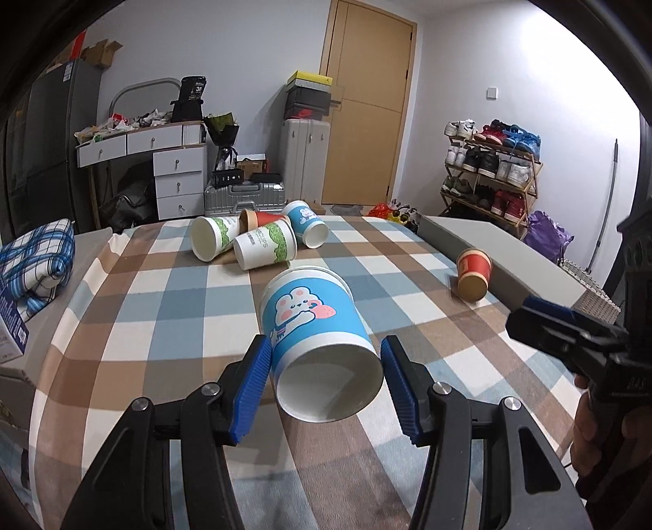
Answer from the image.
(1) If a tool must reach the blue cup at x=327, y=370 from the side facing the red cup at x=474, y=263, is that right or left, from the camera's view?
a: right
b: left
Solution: a
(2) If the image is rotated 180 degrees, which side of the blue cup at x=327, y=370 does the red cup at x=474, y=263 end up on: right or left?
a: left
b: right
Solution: a
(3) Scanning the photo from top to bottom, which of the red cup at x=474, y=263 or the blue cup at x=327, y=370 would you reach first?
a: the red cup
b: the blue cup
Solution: a
